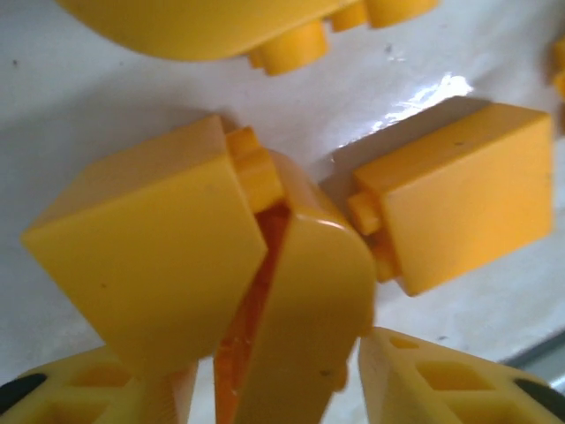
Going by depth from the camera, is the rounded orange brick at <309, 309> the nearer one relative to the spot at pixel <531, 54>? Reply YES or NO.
YES
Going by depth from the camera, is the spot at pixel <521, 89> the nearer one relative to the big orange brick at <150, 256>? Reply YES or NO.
NO
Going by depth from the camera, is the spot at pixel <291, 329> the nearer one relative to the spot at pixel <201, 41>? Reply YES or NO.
NO
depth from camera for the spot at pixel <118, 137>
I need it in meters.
Around 0.070 meters
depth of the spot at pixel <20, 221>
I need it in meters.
Around 0.073 meters
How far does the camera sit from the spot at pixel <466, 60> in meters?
Around 0.076 meters
